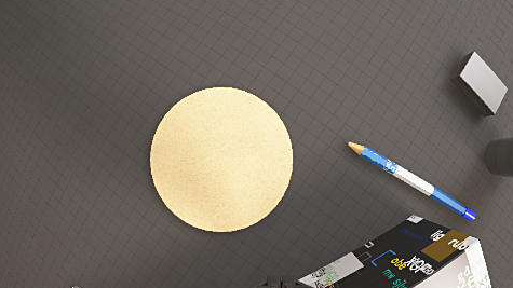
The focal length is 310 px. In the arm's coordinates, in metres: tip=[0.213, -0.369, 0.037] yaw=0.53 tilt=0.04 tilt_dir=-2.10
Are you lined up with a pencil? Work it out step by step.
Pencil: at (412, 180)
Where the gripper would land: (277, 251)
Error right in the picture ≈ 0.098 m
Error up in the picture ≈ 0.051 m
Picture right, in the arm's axes = (cos(yaw), sin(yaw)) = (cos(0.53), sin(0.53)) = (0.863, 0.506)
Picture up, in the arm's axes = (-sin(yaw), cos(yaw)) = (-0.506, 0.863)
Move = error right · picture right + error up · picture up = 0.098 · (0.863, 0.506) + 0.051 · (-0.506, 0.863) = (0.059, 0.094) m
New position = tip + move = (0.213, -0.369) + (0.059, 0.094) = (0.272, -0.275) m
Distance to move = √(0.059² + 0.094²) = 0.111 m
Lined up (within 0.02 m)? 0.111 ≥ 0.02, so no
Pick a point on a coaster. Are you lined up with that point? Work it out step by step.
Coaster: at (221, 159)
Where the gripper would land: (277, 251)
Error right in the picture ≈ -0.039 m
Error up in the picture ≈ 0.068 m
Picture right, in the arm's axes = (cos(yaw), sin(yaw)) = (cos(0.53), sin(0.53)) = (0.863, 0.506)
Picture up, in the arm's axes = (-sin(yaw), cos(yaw)) = (-0.506, 0.863)
Move = error right · picture right + error up · picture up = -0.039 · (0.863, 0.506) + 0.068 · (-0.506, 0.863) = (-0.068, 0.039) m
New position = tip + move = (0.213, -0.369) + (-0.068, 0.039) = (0.145, -0.330) m
Distance to move = √((-0.068)² + 0.039²) = 0.078 m
Lined up (within 0.02 m)? 0.078 ≥ 0.02, so no
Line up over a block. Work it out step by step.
Block: at (480, 84)
Where the gripper would land: (277, 251)
Error right in the picture ≈ 0.162 m
Error up in the picture ≈ 0.126 m
Picture right, in the arm's axes = (cos(yaw), sin(yaw)) = (cos(0.53), sin(0.53)) = (0.863, 0.506)
Picture up, in the arm's axes = (-sin(yaw), cos(yaw)) = (-0.506, 0.863)
Move = error right · picture right + error up · picture up = 0.162 · (0.863, 0.506) + 0.126 · (-0.506, 0.863) = (0.076, 0.191) m
New position = tip + move = (0.213, -0.369) + (0.076, 0.191) = (0.289, -0.178) m
Distance to move = √(0.076² + 0.191²) = 0.206 m
Lined up to begin with (within 0.02 m)? 0.206 ≥ 0.02, so no
